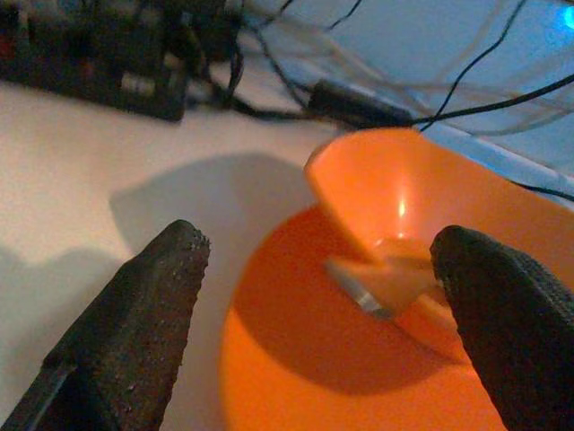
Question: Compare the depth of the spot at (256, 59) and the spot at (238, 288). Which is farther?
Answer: spot at (256, 59)

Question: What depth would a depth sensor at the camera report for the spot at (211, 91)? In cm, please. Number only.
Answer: 37.0

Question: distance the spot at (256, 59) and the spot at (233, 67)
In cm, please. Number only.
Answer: 16.3

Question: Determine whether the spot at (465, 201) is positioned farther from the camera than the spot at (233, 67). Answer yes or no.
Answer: No.

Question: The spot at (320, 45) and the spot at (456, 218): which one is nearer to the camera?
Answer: spot at (456, 218)

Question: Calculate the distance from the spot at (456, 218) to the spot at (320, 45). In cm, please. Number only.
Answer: 33.9

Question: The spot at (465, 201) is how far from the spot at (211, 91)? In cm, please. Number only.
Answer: 26.6

